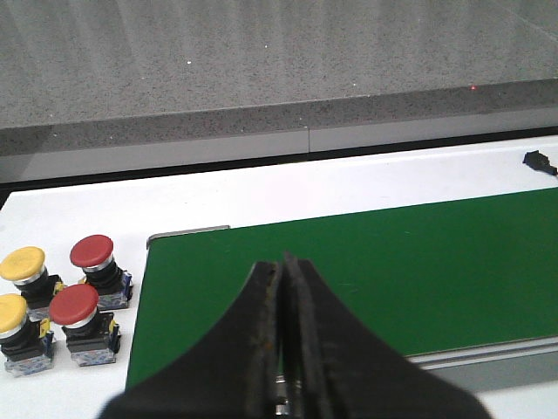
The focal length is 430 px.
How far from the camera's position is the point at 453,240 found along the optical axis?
0.38 m

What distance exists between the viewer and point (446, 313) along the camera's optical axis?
32.6 centimetres

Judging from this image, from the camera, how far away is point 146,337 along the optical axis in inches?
12.87

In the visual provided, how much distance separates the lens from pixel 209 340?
0.244 ft

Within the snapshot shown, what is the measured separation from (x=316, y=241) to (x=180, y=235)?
129 mm

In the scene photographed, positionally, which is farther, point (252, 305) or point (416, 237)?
point (416, 237)

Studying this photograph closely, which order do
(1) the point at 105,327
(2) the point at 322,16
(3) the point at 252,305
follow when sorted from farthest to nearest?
(2) the point at 322,16 > (1) the point at 105,327 > (3) the point at 252,305

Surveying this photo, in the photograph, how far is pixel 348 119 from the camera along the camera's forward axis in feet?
1.84

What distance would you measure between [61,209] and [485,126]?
578 millimetres

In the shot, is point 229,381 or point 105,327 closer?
point 229,381

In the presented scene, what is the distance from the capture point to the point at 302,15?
776mm

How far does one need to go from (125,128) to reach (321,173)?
0.854ft

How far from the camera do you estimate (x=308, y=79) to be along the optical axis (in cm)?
57.9

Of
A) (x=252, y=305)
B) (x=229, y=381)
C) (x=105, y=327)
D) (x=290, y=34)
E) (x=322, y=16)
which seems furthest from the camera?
(x=322, y=16)

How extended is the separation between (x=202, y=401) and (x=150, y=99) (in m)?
0.55

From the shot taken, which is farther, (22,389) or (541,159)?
(541,159)

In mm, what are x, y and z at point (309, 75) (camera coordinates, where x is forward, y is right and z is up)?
(588, 41, 157)

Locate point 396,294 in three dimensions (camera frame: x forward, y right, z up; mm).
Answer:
(342, 93, -83)

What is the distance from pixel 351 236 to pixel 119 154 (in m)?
0.34

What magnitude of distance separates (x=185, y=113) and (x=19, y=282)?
0.26 m

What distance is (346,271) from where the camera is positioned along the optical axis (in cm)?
36.3

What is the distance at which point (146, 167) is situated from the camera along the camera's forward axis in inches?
23.29

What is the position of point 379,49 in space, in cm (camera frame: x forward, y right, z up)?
(64.1, 14.9, 21.0)
